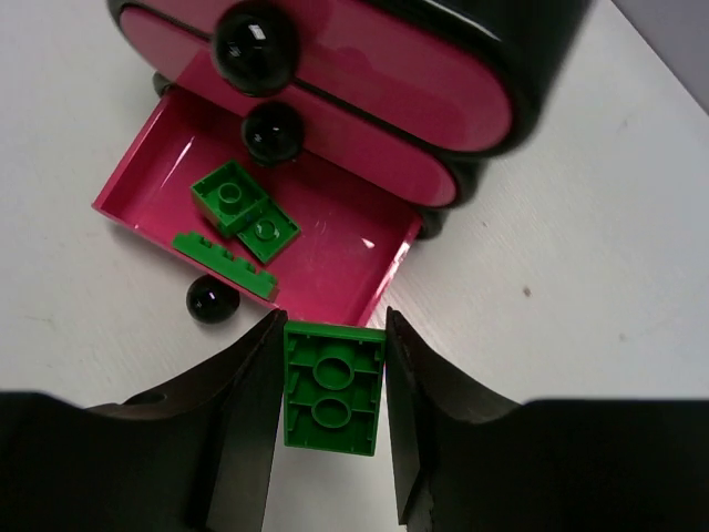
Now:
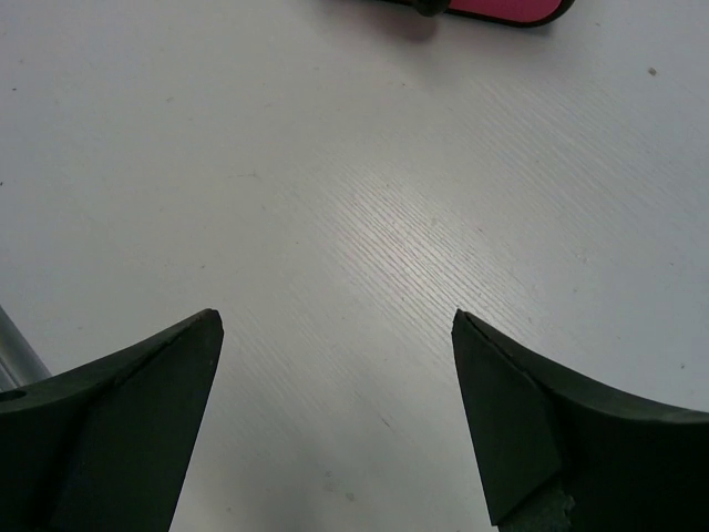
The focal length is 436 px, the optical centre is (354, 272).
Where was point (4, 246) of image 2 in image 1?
out of view
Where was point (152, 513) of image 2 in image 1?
on the gripper
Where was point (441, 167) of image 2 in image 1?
hidden
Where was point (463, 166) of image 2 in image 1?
hidden
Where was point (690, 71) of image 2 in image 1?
[563, 300]
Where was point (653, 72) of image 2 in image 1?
[527, 293]
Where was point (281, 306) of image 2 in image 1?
hidden
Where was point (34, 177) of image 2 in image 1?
out of view
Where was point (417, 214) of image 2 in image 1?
hidden
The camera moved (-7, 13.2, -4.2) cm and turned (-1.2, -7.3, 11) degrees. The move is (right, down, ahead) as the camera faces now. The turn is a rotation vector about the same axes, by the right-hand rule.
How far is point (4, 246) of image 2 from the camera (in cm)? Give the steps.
In image 1: out of view, so can't triangulate
Depth ≈ 33.7 cm
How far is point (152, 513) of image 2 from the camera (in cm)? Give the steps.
In image 1: it moves with the camera, so can't triangulate
Depth ≈ 10.0 cm
